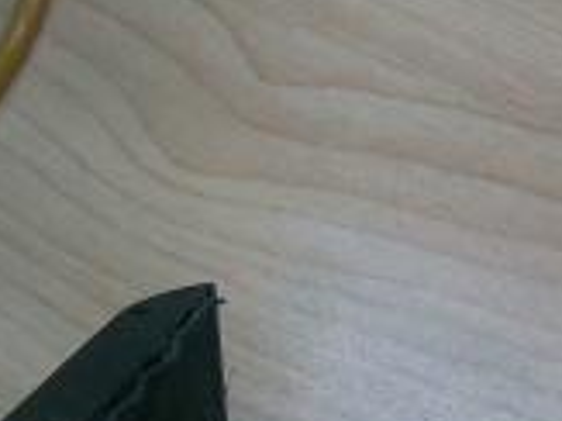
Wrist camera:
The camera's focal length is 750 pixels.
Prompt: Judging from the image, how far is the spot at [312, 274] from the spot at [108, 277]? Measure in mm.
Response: about 37 mm

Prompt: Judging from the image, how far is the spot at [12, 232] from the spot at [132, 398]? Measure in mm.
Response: about 89 mm

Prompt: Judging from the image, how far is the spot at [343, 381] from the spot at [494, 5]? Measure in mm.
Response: about 85 mm

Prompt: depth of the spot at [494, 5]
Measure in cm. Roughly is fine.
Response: about 15 cm

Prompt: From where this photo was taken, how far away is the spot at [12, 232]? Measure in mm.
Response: about 154 mm

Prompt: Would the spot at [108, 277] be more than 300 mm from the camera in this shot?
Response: no

